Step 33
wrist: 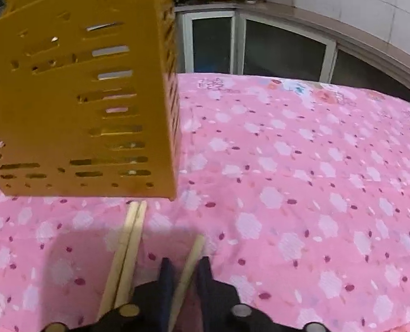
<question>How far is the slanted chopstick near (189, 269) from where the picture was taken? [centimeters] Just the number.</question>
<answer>11.7</answer>
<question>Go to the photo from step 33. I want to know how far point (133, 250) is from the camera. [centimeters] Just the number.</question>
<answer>12.4</answer>
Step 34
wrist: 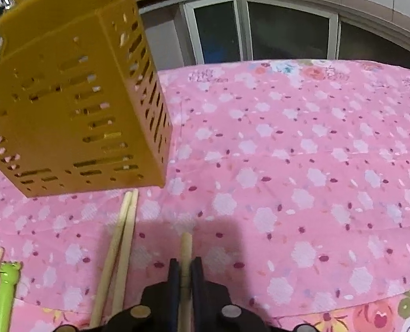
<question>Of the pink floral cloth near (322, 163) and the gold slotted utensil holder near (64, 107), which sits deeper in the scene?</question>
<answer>pink floral cloth</answer>
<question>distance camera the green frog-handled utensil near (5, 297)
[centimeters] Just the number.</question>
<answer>11.7</answer>
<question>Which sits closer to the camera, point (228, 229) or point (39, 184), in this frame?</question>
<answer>point (228, 229)</answer>
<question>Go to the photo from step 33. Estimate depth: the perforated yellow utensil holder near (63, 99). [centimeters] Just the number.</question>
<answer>10.4</answer>
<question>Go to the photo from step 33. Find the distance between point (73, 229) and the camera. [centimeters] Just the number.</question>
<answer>13.4</answer>
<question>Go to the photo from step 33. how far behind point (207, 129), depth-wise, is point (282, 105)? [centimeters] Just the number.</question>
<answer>3.9</answer>
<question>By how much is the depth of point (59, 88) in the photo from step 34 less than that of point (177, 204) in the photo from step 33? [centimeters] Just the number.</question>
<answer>3.4</answer>
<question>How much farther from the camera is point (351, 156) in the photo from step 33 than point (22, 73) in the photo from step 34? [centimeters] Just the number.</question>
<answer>8.9</answer>
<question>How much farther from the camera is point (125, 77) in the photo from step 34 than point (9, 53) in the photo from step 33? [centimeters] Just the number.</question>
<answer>4.2</answer>
